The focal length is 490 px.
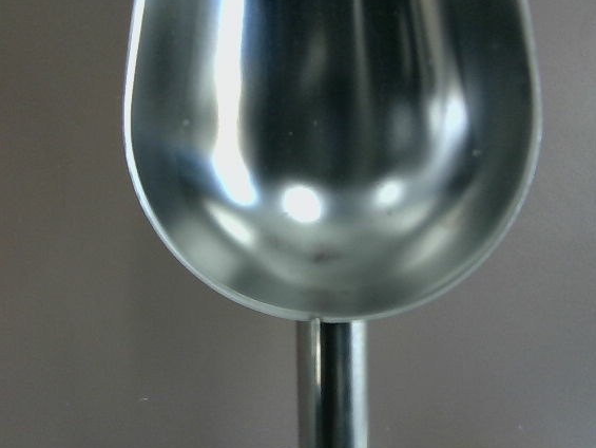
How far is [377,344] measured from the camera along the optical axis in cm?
37.7

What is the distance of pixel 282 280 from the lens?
12.2cm

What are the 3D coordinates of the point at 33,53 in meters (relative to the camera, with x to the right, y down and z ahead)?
(-0.165, -0.106, 0.298)

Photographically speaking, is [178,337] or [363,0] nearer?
[363,0]

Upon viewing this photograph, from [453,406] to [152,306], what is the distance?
0.251m

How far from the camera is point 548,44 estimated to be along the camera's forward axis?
1.115 ft

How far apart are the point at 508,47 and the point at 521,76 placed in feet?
0.040

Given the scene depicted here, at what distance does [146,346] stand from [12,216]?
127mm

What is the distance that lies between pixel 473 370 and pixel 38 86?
14.81 inches

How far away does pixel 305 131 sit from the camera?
125 mm

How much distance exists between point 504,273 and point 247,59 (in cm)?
31.7

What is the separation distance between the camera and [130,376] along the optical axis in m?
0.357

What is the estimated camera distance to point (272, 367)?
37.0 centimetres

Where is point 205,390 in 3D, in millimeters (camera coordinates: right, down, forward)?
(-70, 125, 367)

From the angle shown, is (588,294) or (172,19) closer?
(172,19)

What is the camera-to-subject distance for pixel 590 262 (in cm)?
38.5

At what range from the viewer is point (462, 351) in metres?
0.389

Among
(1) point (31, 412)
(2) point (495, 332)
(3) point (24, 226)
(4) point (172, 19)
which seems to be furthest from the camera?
(2) point (495, 332)

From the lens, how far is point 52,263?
33.0cm

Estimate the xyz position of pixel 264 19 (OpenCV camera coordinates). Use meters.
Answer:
(-0.008, -0.051, 0.120)

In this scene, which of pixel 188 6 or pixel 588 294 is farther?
pixel 588 294

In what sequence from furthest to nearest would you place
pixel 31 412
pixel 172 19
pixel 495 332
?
1. pixel 495 332
2. pixel 31 412
3. pixel 172 19

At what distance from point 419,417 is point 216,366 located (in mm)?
169
